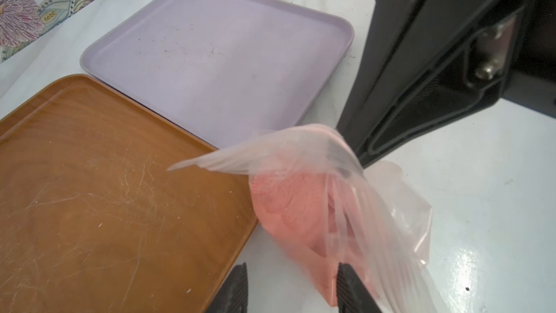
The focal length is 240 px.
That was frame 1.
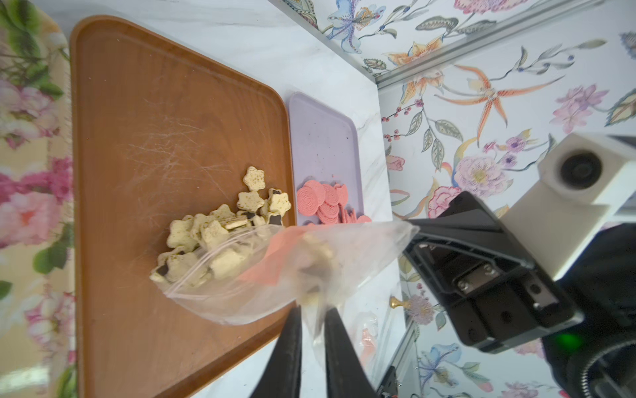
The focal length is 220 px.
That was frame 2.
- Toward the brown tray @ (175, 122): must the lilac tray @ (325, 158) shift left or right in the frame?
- left
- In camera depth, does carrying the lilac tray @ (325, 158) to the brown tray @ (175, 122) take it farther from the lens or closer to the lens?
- closer
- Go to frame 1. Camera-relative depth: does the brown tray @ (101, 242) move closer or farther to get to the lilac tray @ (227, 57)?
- farther
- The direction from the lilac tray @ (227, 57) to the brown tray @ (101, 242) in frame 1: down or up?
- down
